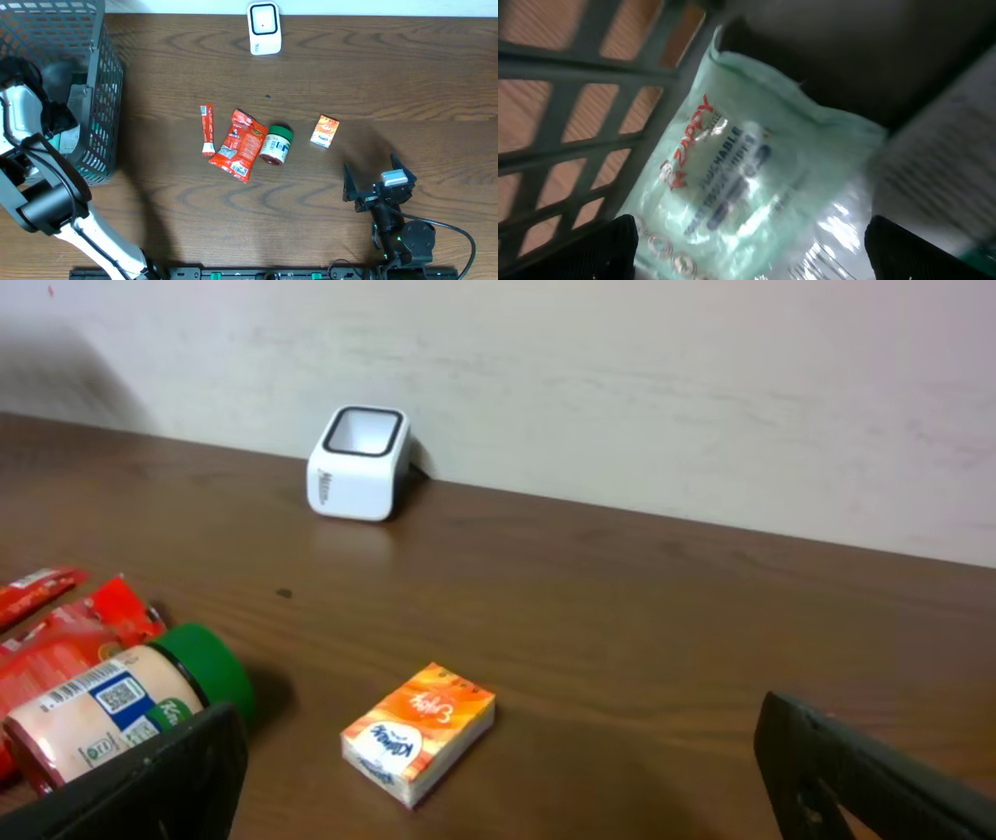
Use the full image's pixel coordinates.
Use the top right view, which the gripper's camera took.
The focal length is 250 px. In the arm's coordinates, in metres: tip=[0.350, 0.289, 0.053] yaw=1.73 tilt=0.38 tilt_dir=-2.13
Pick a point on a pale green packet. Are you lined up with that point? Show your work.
Pale green packet: at (747, 147)
Where the gripper would land: (755, 213)
Gap right in the picture ≈ -0.003 m
Gap up in the picture ≈ 0.029 m
Picture right, in the arm's axes = (cos(yaw), sin(yaw)) = (cos(1.73), sin(1.73)) = (-0.159, 0.987)
Picture up, in the arm's axes = (-sin(yaw), cos(yaw)) = (-0.987, -0.159)
Move = gap right × picture right + gap up × picture up = -0.003 × (-0.159, 0.987) + 0.029 × (-0.987, -0.159) = (-0.028, -0.008) m
Goal = tip + move = (0.350, 0.289) + (-0.028, -0.008) = (0.322, 0.281) m
Distance to move = √((-0.028)² + (-0.008)²) = 0.029 m
Lined up (within 0.02 m)? 0.029 ≥ 0.02, so no
